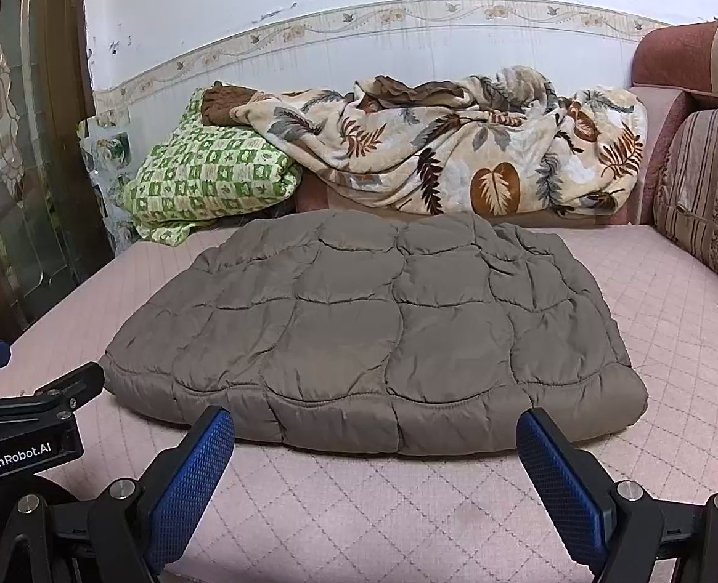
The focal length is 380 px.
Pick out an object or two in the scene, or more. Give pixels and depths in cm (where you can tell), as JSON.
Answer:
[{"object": "floral border strip", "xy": [443, 12], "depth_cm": 84.4}, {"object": "pink quilted sofa seat", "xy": [381, 513], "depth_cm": 25.1}, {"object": "brown door", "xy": [5, 113]}]

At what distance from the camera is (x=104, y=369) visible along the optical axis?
1.080ft

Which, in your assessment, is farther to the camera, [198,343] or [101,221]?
[101,221]

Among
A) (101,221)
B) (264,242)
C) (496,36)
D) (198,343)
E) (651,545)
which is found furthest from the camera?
(101,221)

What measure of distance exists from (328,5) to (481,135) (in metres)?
0.64

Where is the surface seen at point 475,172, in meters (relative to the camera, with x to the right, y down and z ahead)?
(0.244, -0.254, 0.749)

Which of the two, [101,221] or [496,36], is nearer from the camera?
[496,36]

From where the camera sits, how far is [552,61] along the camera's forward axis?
2.757 feet

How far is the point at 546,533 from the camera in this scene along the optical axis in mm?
210

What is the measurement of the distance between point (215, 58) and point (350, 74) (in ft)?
1.55

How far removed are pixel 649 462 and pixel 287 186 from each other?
80.9 centimetres

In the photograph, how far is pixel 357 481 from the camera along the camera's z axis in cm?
27.7

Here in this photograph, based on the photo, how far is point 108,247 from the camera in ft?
3.98

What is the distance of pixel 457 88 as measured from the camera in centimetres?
80.8

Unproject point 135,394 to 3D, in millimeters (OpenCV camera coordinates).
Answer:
(-218, 98, 313)

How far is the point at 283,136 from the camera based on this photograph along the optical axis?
78.7cm

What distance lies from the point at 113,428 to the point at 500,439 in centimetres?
39.5

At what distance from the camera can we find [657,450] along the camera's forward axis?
0.760 feet
